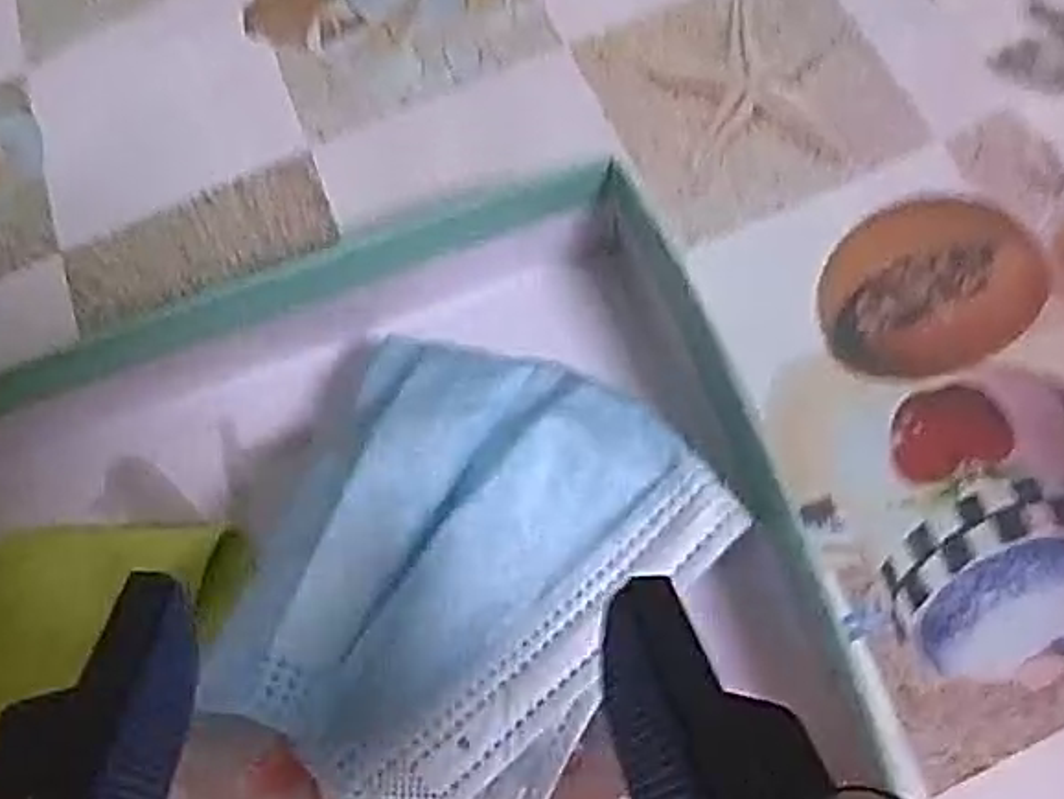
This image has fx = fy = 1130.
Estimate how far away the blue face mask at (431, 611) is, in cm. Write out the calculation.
Actual span ≈ 8.4 cm
Opposite edges: (313, 776), (595, 384)
Apparent span = sqrt((595 - 313)^2 + (776 - 384)^2) = 483 px
Depth = focal length * actual span / apparent span = 1130 * 8.4 / 483 = 19.7 cm
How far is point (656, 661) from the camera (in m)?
0.100
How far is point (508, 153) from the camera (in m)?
0.254
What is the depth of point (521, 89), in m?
0.260
